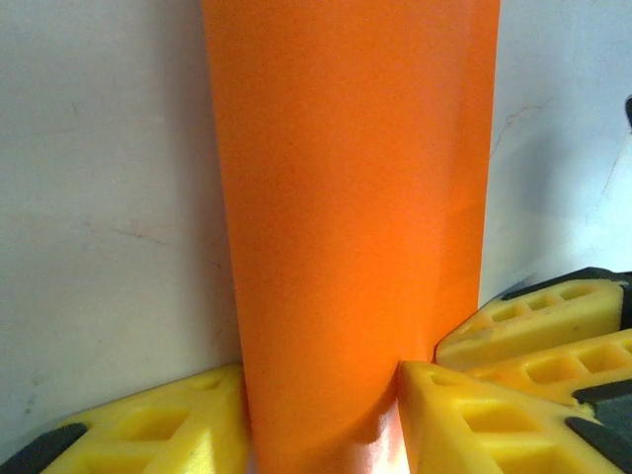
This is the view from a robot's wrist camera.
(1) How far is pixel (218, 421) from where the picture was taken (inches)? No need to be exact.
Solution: 3 inches
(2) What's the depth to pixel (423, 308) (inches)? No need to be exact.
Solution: 4 inches
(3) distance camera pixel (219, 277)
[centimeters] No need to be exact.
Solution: 8 centimeters
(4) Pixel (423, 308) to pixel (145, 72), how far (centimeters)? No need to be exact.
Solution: 9 centimeters
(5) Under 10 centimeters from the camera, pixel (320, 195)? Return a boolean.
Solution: true
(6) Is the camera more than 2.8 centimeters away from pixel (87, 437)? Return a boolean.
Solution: true
